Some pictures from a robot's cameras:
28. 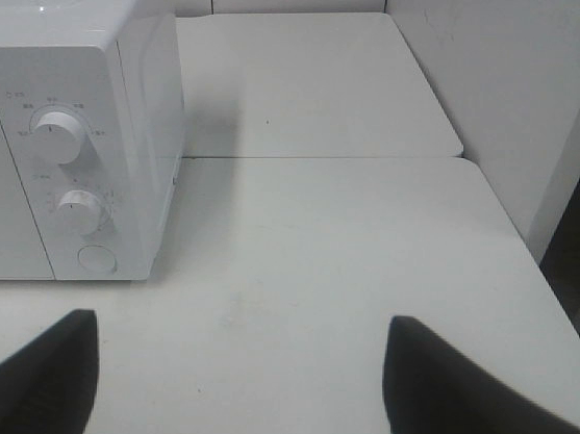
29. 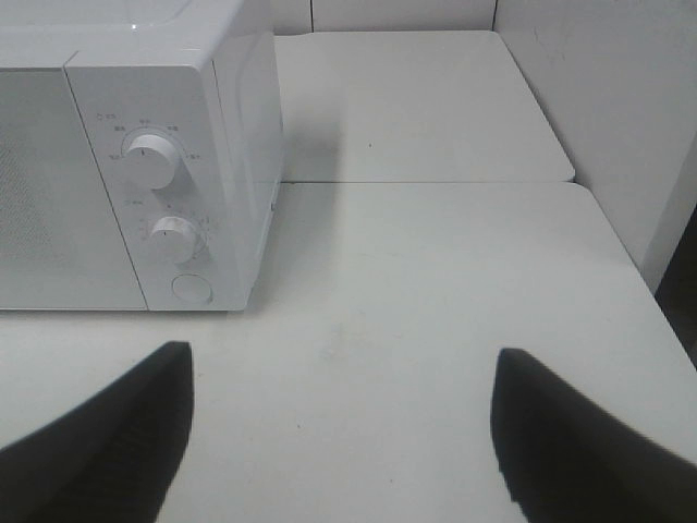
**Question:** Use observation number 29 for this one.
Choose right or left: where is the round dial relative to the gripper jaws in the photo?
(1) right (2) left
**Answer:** 2

